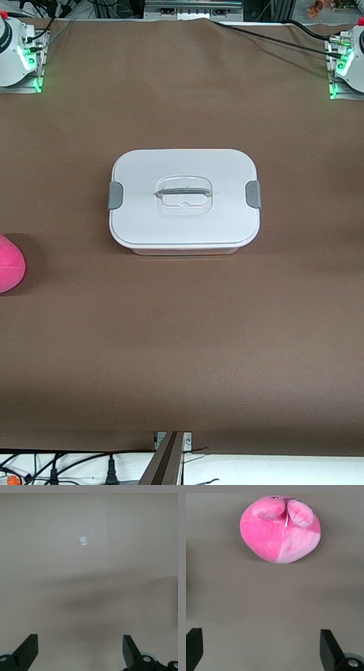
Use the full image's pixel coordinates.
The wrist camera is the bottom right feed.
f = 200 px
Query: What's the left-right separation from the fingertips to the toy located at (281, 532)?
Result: Roughly 2.2 cm to the right.
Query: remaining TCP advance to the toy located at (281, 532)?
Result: About 23.9 cm.
